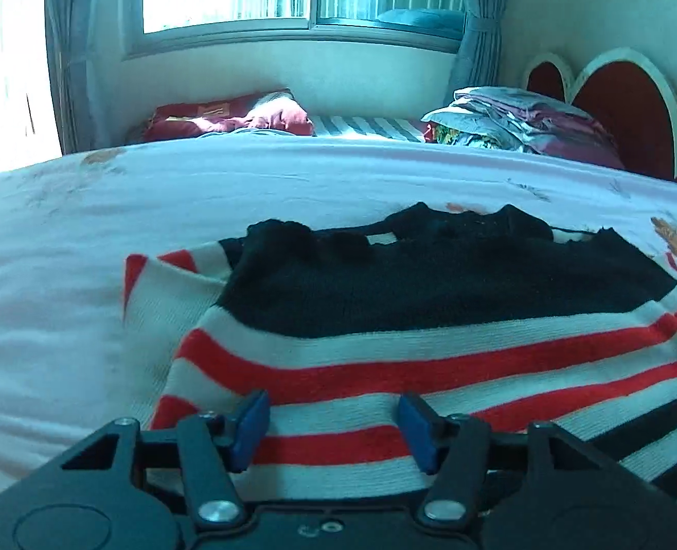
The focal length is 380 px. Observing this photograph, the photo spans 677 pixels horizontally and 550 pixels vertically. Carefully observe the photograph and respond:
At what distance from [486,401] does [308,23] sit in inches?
73.33

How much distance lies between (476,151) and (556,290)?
315mm

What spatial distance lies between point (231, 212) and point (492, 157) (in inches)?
13.92

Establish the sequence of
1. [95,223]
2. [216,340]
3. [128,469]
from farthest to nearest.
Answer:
[95,223] → [216,340] → [128,469]

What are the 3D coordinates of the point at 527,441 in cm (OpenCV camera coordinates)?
(4.8, 4.1, 8.2)

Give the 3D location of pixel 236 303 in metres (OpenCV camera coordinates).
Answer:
(-0.052, 0.014, 0.190)

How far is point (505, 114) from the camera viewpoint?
1.10 metres

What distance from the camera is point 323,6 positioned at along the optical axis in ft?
5.05

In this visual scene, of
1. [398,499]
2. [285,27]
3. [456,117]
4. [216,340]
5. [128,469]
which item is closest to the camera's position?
[128,469]

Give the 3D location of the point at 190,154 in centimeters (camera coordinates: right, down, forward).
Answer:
(-17.1, -14.4, 41.1)

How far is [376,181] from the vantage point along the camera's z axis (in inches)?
14.76

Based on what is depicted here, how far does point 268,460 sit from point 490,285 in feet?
0.56

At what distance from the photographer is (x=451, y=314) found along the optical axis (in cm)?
20.6

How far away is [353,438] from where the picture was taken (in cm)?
14.5

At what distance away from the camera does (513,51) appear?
1.63 meters

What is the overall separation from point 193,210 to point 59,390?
0.619ft

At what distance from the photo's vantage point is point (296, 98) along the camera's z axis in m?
1.68

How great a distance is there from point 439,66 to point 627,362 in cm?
191.9

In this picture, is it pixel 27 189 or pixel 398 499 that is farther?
pixel 27 189

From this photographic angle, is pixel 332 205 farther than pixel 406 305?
Yes

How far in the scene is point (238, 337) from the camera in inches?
6.83

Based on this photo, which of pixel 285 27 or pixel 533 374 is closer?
pixel 533 374

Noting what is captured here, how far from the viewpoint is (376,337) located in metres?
0.19
